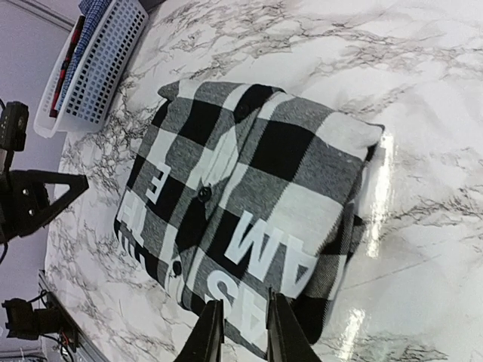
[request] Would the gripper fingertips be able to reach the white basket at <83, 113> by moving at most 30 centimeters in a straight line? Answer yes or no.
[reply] no
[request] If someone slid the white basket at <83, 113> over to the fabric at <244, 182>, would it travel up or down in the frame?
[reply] down
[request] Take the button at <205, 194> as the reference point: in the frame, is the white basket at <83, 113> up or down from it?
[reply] up
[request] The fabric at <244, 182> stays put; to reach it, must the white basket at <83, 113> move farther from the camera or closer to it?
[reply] closer
